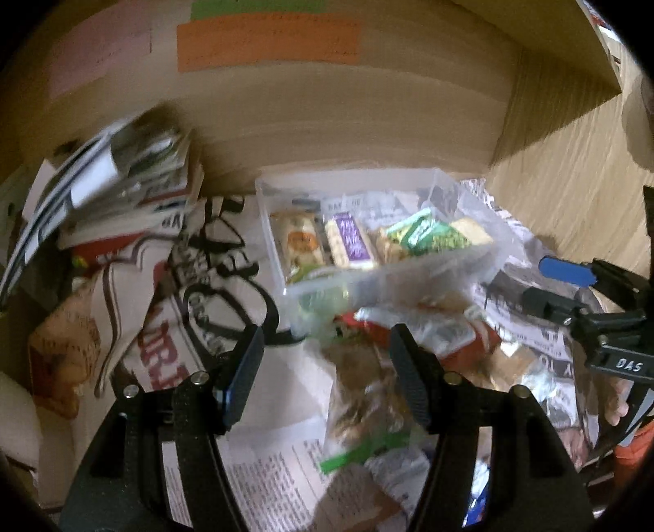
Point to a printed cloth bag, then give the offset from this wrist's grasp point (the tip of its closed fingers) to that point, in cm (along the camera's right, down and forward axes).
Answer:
[164,319], offset (-15.0, 1.7, 6.2)

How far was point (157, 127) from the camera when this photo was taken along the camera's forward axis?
18.7cm

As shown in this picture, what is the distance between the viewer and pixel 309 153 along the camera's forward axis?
30.0 cm

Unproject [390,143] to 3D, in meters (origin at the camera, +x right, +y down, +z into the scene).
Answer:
(0.091, -0.172, 0.324)

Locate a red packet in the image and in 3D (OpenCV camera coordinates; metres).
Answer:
(458, 332), at (0.089, 0.046, 0.149)

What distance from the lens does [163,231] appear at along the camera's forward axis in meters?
0.174

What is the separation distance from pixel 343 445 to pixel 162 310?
192mm

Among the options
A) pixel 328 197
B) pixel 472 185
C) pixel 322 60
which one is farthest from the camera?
pixel 472 185

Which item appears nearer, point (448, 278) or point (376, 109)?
point (448, 278)

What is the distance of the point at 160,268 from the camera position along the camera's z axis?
0.176 m

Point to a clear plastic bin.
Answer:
(482, 262)

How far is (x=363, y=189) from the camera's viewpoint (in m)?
0.352

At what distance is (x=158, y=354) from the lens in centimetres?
17.2

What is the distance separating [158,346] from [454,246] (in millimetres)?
287

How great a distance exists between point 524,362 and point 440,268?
0.115 metres

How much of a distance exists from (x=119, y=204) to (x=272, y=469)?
23.4 centimetres

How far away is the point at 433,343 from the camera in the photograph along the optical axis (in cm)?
14.5

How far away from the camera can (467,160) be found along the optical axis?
38.3 cm

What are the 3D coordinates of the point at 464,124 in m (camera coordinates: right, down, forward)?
(0.229, -0.232, 0.324)

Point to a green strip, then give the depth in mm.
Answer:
(369, 450), 119 mm

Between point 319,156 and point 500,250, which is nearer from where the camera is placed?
point 500,250
